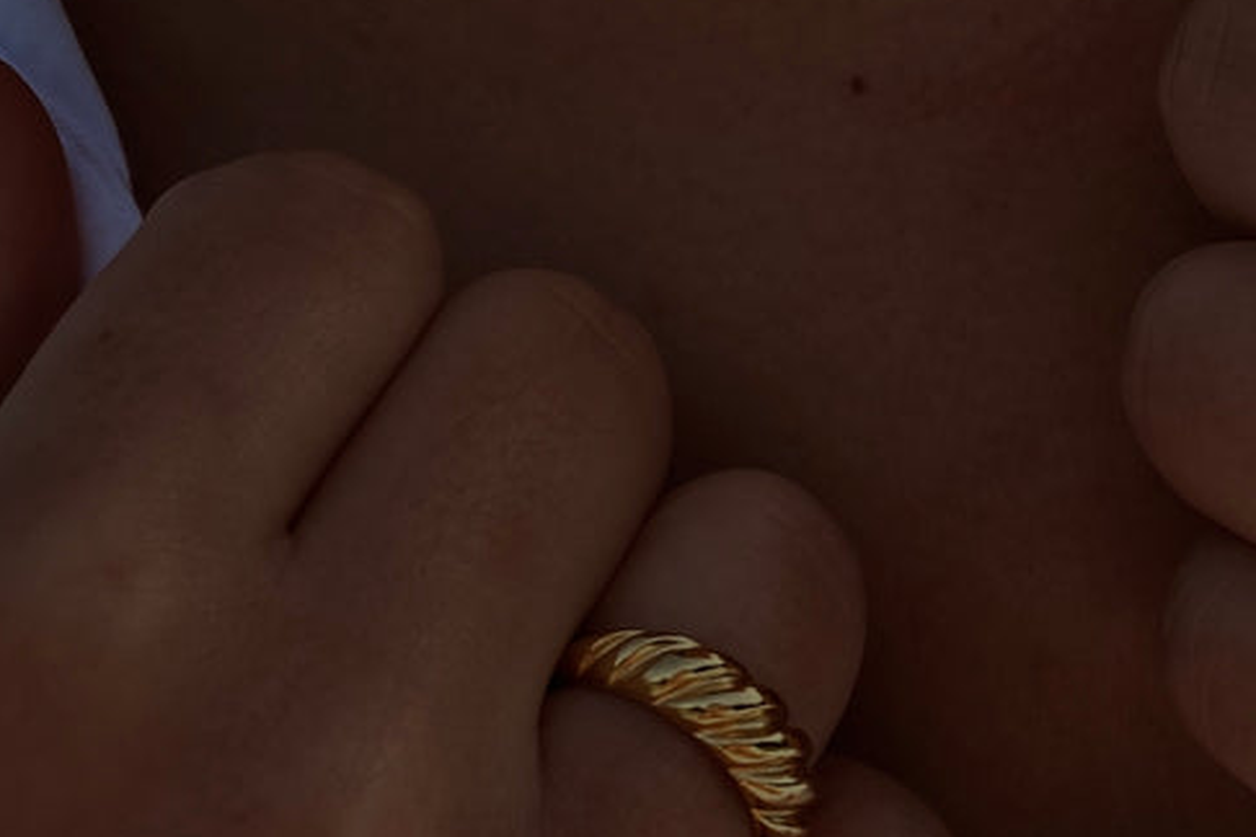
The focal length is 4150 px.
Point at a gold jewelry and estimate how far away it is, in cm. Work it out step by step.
Location: (711, 719)
Opposite edges: (585, 634), (815, 807)
Apparent size = sqrt((815 - 585)**2 + (807 - 634)**2) = 288 px
True size ~ 2.0 cm
Distance = focal length * true size / apparent size = 4150 * 2.0 / 288 = 28.8 cm
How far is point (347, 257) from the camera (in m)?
0.29
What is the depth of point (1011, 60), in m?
0.34
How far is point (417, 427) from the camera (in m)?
0.28
